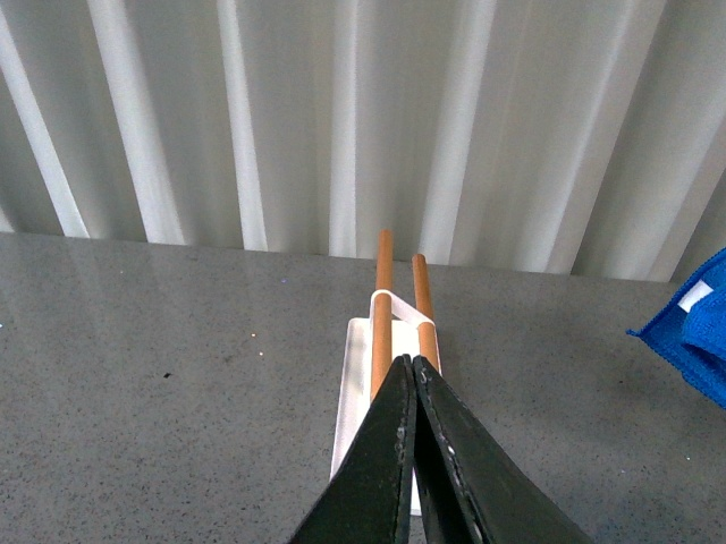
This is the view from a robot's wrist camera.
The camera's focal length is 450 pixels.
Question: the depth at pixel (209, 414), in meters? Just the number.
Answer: 0.438

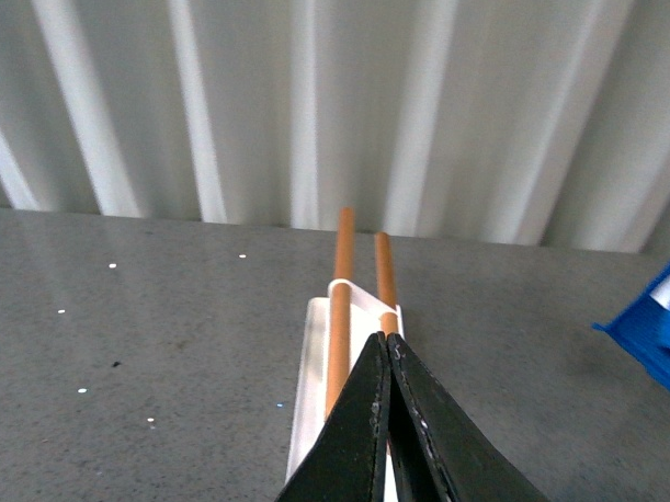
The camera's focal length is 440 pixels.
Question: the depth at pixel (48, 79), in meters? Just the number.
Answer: 0.594

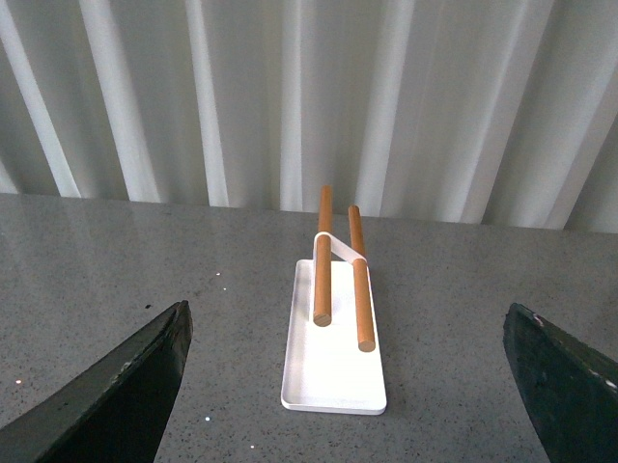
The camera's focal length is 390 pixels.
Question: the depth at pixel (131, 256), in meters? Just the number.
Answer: 0.594

